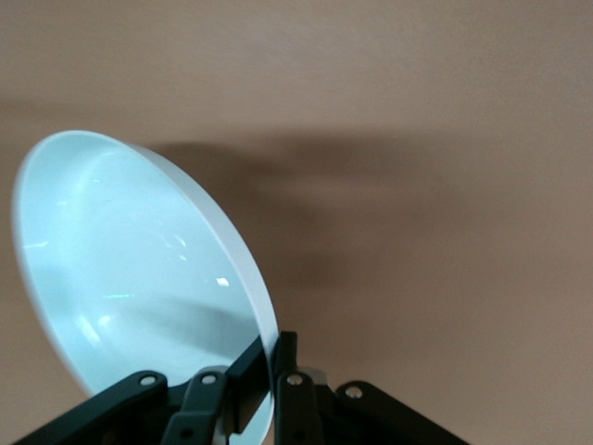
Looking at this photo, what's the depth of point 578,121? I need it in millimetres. It's 244 mm away.
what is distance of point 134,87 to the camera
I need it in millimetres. 246 mm.
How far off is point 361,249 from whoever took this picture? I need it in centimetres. It's 28.0 cm away.
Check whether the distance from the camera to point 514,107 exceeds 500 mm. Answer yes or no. no
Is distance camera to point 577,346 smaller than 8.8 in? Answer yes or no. no
